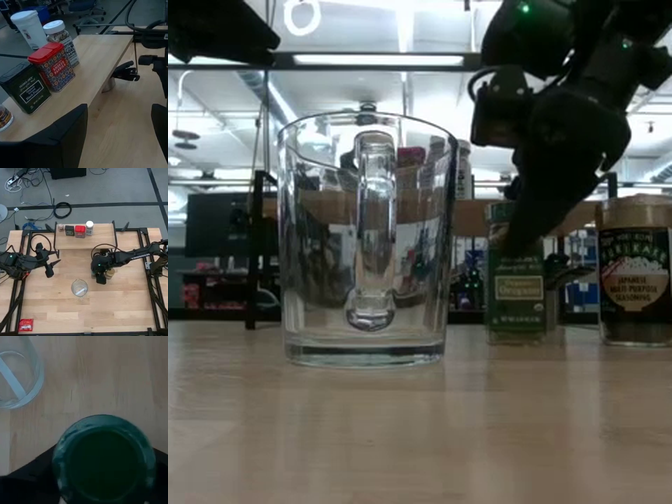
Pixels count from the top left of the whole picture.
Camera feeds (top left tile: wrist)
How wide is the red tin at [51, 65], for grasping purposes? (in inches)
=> 2.4 inches.
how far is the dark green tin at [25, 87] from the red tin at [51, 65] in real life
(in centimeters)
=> 6.1 centimeters.
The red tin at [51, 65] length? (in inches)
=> 3.5 inches.
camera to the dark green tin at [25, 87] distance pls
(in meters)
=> 0.266 meters.
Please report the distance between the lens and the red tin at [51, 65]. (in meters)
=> 0.288 meters.
